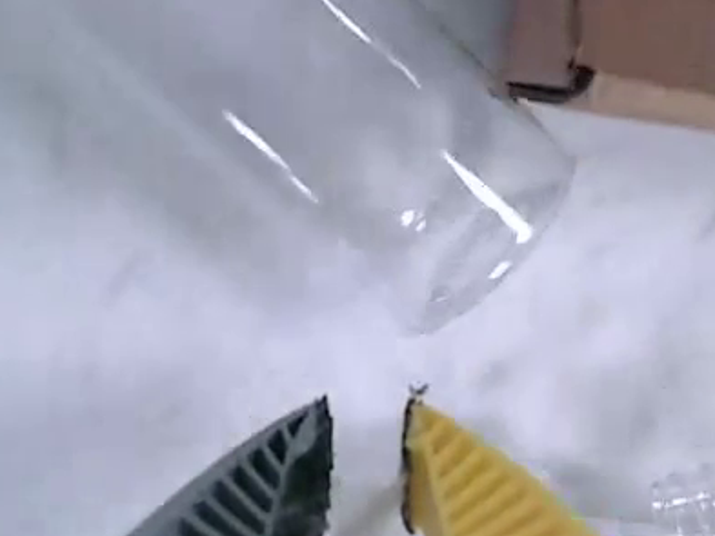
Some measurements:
- point <286, 395> observed depth: 16.9 cm
- point <453, 93> depth: 15.4 cm
- direct distance point <53, 382>–point <286, 395>: 4.7 cm
